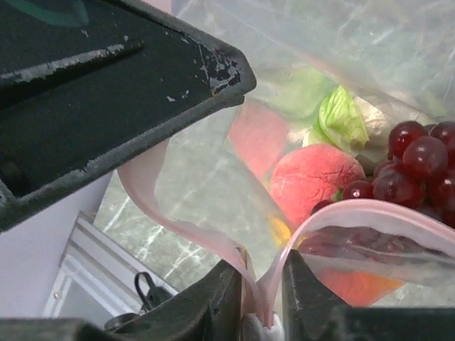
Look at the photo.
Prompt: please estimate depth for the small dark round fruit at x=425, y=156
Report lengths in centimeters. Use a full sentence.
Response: The small dark round fruit at x=425, y=156 appears at a camera distance of 22.9 cm.

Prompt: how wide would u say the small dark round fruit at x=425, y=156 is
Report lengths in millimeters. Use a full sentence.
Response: The width of the small dark round fruit at x=425, y=156 is 27 mm.

